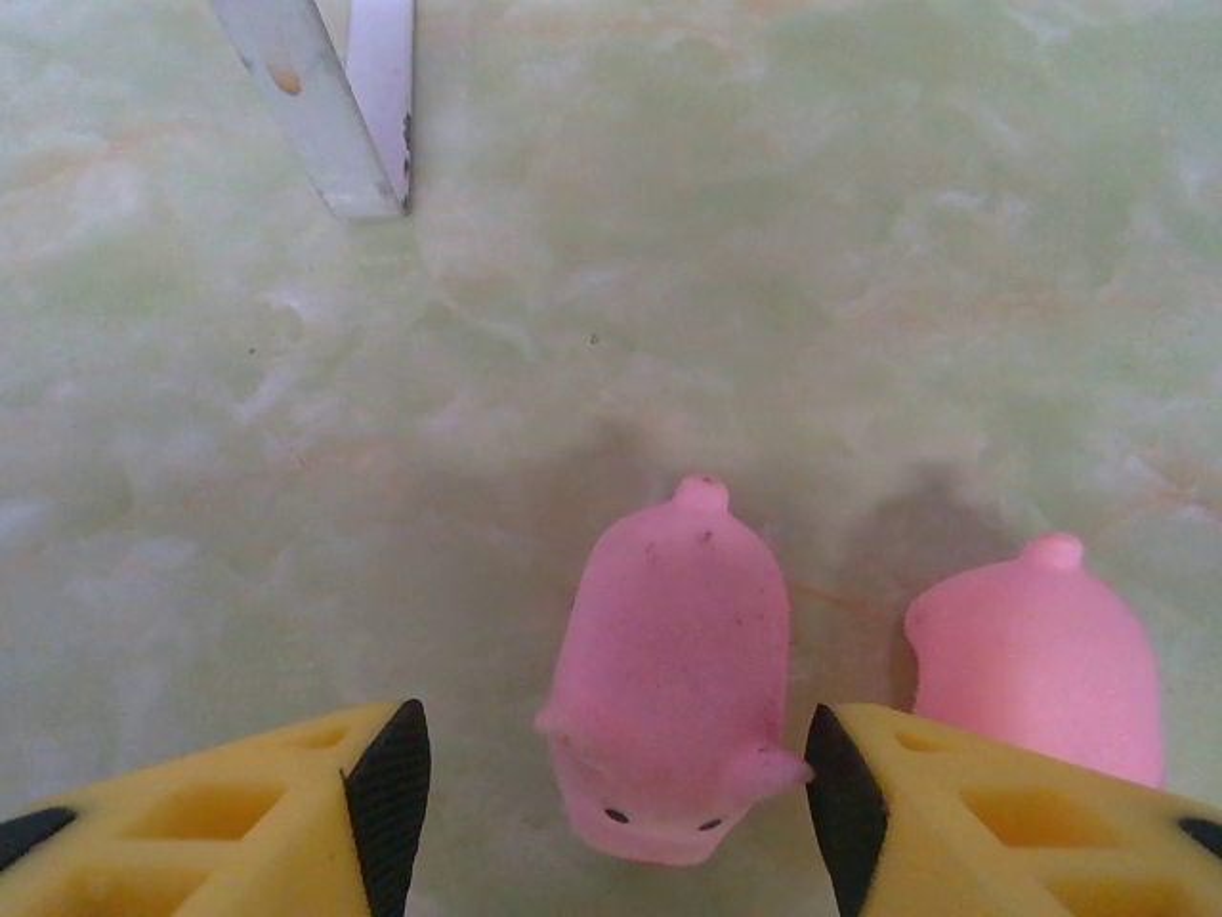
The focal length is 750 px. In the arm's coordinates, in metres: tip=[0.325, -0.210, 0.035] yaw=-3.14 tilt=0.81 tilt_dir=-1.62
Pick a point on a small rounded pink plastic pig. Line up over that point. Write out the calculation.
Small rounded pink plastic pig: pixel (1033, 658)
Where the gripper would land: (619, 692)
Gap right in the image ~ 0.051 m
Gap up in the image ~ 0.004 m
Image right, in the arm's axes = (cos(yaw), sin(yaw)) = (cos(-3.14), sin(-3.14)) = (-1.000, -0.002)
Image up, in the arm's axes = (-sin(yaw), cos(yaw)) = (0.002, -1.000)
Move = gap right * image right + gap up * image up = 0.051 * (-1.000, -0.002) + 0.004 * (0.002, -1.000) = (-0.051, -0.004) m
New position = tip + move = (0.325, -0.210) + (-0.051, -0.004) = (0.274, -0.214) m
Length of the move = sqrt((-0.051)**2 + (-0.004)**2) = 0.051 m
Already lined up (within 0.02 m)? 0.051 >= 0.02, so no
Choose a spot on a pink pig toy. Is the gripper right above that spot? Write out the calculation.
Pink pig toy: pixel (659, 721)
Where the gripper would land: (619, 692)
Gap right in the image ~ 0.004 m
Gap up in the image ~ -0.003 m
Image right, in the arm's axes = (cos(yaw), sin(yaw)) = (cos(-3.14), sin(-3.14)) = (-1.000, -0.002)
Image up, in the arm's axes = (-sin(yaw), cos(yaw)) = (0.002, -1.000)
Move = gap right * image right + gap up * image up = 0.004 * (-1.000, -0.002) + (-0.003) * (0.002, -1.000) = (-0.004, 0.003) m
New position = tip + move = (0.325, -0.210) + (-0.004, 0.003) = (0.321, -0.207) m
Length of the move = sqrt((-0.004)**2 + 0.003**2) = 0.005 m
Lined up (within 0.02 m)? 0.005 < 0.02, so yes
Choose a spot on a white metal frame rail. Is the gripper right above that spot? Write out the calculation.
White metal frame rail: pixel (346, 119)
Where the gripper would land: (619, 692)
Gap right in the image ~ -0.040 m
Gap up in the image ~ 0.076 m
Image right, in the arm's axes = (cos(yaw), sin(yaw)) = (cos(-3.14), sin(-3.14)) = (-1.000, -0.002)
Image up, in the arm's axes = (-sin(yaw), cos(yaw)) = (0.002, -1.000)
Move = gap right * image right + gap up * image up = -0.040 * (-1.000, -0.002) + 0.076 * (0.002, -1.000) = (0.040, -0.076) m
New position = tip + move = (0.325, -0.210) + (0.040, -0.076) = (0.365, -0.286) m
Length of the move = sqrt(0.040**2 + (-0.076)**2) = 0.086 m
Lined up (within 0.02 m)? 0.086 >= 0.02, so no
